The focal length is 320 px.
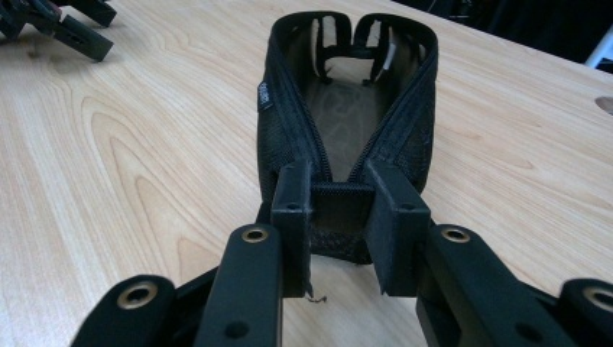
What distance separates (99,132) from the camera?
0.23m

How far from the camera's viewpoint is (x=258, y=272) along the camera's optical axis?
0.06m

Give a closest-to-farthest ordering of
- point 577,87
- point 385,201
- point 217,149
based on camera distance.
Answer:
1. point 385,201
2. point 217,149
3. point 577,87

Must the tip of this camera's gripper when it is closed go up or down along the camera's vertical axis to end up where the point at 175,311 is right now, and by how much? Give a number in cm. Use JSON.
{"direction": "down", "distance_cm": 2.0}

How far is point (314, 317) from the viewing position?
0.14 metres

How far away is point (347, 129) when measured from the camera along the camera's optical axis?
23.0cm

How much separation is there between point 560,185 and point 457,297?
8.49 inches

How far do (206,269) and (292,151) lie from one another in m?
0.08

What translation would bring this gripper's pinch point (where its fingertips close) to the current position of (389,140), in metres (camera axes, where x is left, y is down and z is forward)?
(-0.022, -0.018, 0.004)

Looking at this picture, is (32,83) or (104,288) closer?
(104,288)

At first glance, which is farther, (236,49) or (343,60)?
(236,49)

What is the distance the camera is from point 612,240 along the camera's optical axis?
0.18 m

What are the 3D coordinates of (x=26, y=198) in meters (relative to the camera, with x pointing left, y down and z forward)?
(0.159, 0.015, 0.178)

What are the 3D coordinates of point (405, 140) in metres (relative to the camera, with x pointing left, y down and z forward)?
(-0.038, -0.012, 0.120)

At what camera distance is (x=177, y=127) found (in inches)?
9.26

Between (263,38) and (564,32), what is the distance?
185.8 cm

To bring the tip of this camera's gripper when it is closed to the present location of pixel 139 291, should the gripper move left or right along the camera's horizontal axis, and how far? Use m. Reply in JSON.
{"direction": "left", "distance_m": 0.041}

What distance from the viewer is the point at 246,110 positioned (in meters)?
0.26

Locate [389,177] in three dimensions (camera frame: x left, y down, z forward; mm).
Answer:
(-24, 1, 90)

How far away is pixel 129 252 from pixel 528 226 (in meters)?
0.22

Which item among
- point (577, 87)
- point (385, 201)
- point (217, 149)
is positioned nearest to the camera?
point (385, 201)

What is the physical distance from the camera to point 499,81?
327mm

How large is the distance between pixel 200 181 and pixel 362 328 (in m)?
0.12

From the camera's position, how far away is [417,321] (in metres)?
0.14

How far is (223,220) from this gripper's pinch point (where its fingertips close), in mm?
86

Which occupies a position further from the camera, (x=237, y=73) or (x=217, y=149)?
(x=237, y=73)

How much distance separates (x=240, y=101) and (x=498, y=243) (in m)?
0.21
